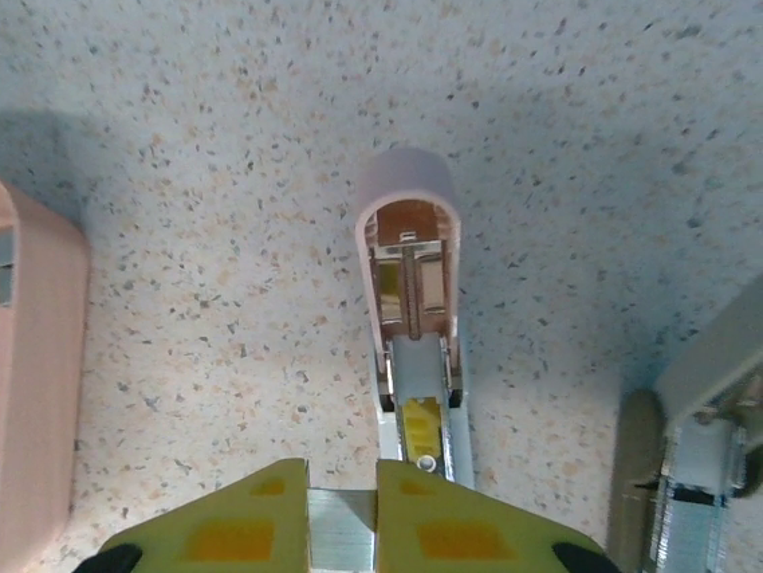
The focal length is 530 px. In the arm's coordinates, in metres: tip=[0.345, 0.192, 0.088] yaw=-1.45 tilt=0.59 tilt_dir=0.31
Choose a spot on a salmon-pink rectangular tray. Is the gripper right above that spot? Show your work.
Salmon-pink rectangular tray: at (32, 302)
Spot straight below the gripper: (343, 489)
Offset right in the image ~ -0.093 m
Offset up in the image ~ 0.040 m
Image right, in the arm's axes = (cos(yaw), sin(yaw)) = (cos(-1.45), sin(-1.45)) = (0.121, -0.993)
Image up, in the arm's axes = (-sin(yaw), cos(yaw)) = (0.993, 0.121)
Move = offset right * image right + offset up * image up = -0.093 * (0.121, -0.993) + 0.040 * (0.993, 0.121) = (0.028, 0.097) m
Target = tip + move = (0.345, 0.192) + (0.028, 0.097) = (0.373, 0.289) m
Distance to move = sqrt(0.028**2 + 0.097**2) = 0.101 m
Lined up (within 0.02 m)? 0.101 >= 0.02, so no
